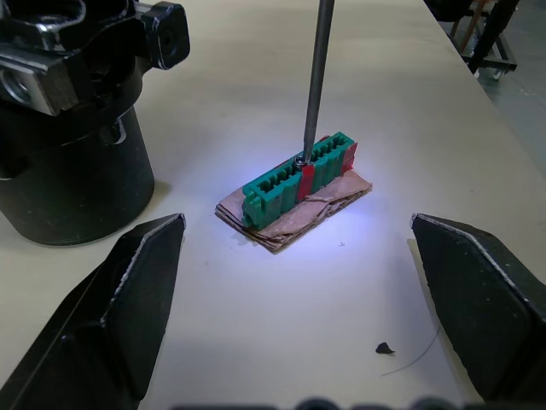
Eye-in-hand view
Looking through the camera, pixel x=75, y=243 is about 10.3 centimetres away.
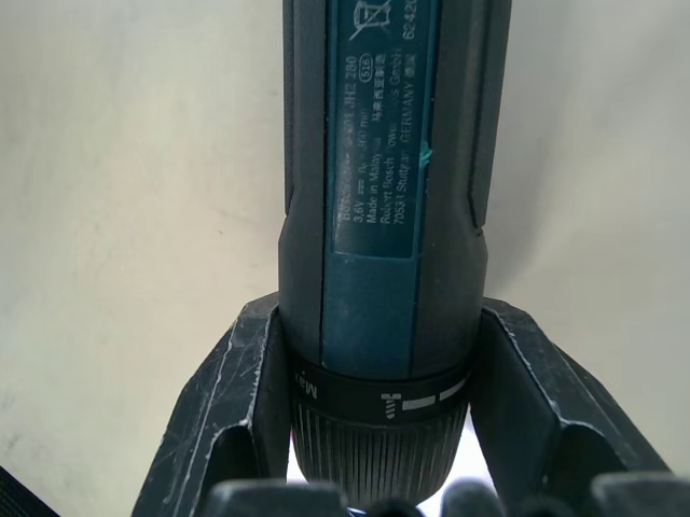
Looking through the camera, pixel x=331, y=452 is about 8.0 centimetres away.
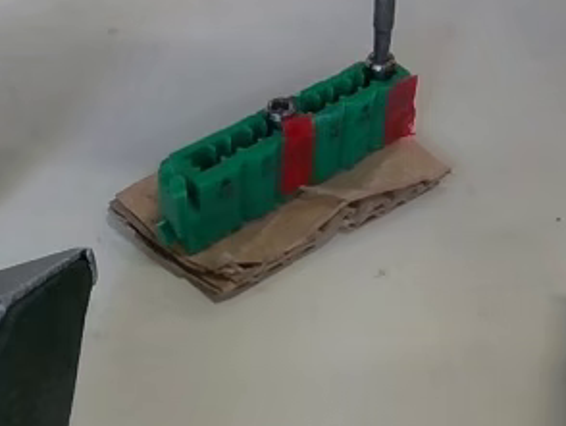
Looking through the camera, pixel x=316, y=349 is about 10.7 centimetres away.
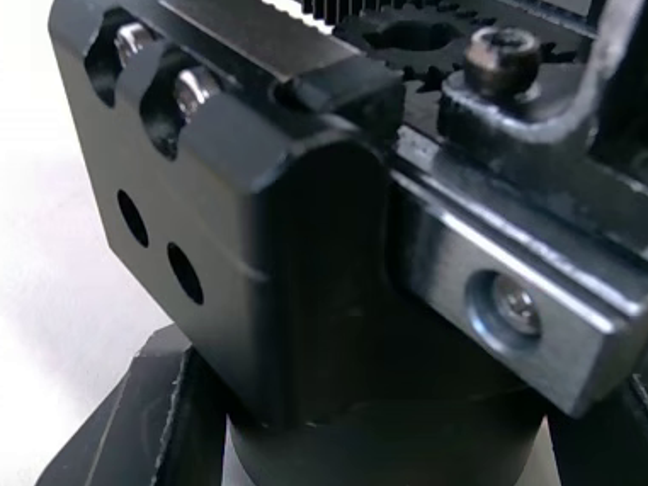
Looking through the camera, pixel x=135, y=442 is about 6.2 centimetres away.
